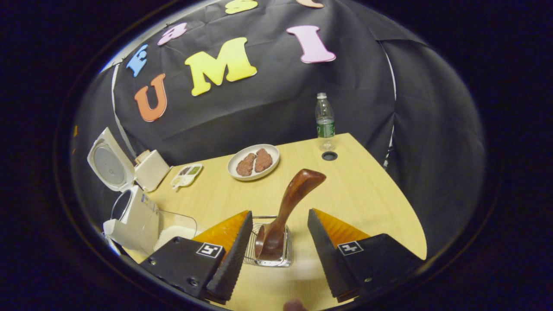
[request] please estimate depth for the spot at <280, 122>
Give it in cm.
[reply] 62.9 cm from the camera.
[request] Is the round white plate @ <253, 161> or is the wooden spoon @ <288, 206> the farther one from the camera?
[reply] Probably the round white plate.
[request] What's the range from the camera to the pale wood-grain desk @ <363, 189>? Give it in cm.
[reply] Close to 28.0 cm.
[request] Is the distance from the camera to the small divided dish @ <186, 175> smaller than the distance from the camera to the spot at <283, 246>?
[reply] No
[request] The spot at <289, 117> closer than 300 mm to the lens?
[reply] No
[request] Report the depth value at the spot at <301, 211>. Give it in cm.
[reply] I'd estimate 28.2 cm.
